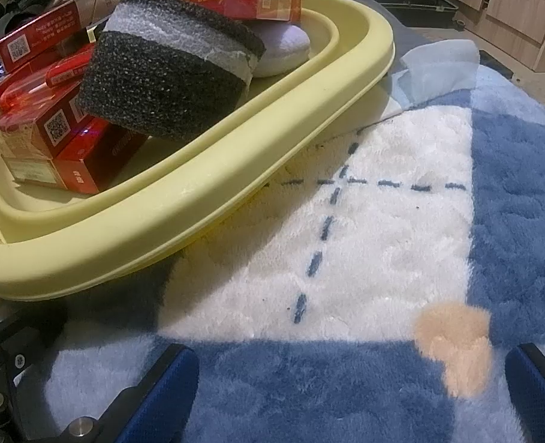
> Between the point at [446, 161] and the point at [357, 308], which is at greater depth?
the point at [446, 161]
> please estimate depth for the point at [282, 276]
5.0 inches
> Distance of the point at [443, 128] from the lens?
6.8 inches
> Who's farther from the camera here, the point at [448, 158] or the point at [535, 277]?
the point at [448, 158]
> distance from the point at [535, 277] to the point at [448, 158]?
2.8 inches
> At what distance from the camera does the point at [452, 365] appear?
3.9 inches
